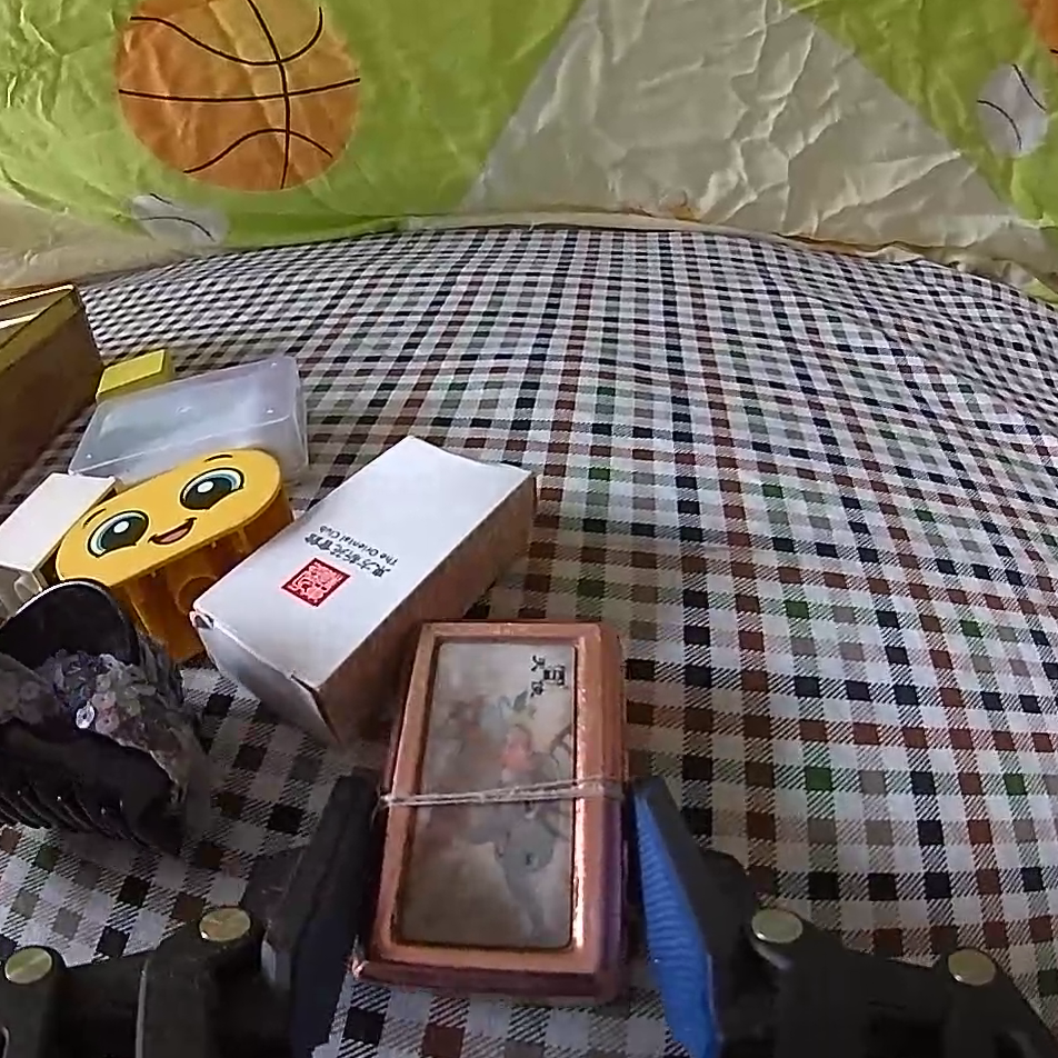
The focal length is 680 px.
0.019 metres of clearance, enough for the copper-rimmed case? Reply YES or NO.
NO

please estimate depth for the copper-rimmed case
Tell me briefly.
In camera coordinates, the copper-rimmed case has a depth of 0.10 metres.

